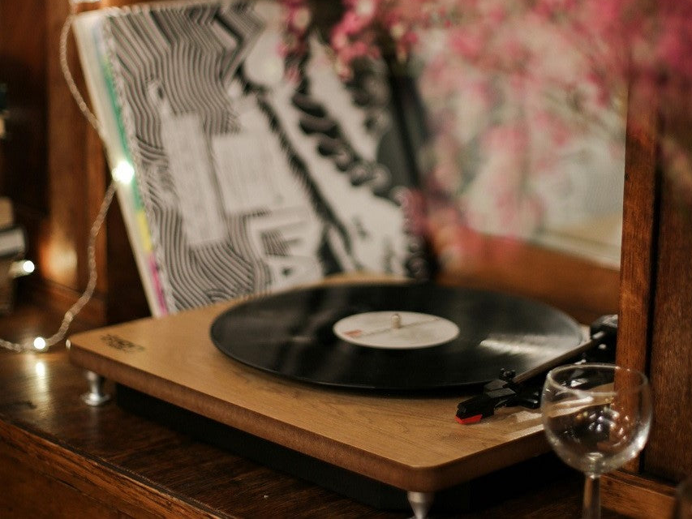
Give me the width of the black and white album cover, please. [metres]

0.28

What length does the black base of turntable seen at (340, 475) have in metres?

0.31

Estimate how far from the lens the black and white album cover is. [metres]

1.56

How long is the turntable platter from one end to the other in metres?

0.29

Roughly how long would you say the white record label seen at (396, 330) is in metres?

0.10

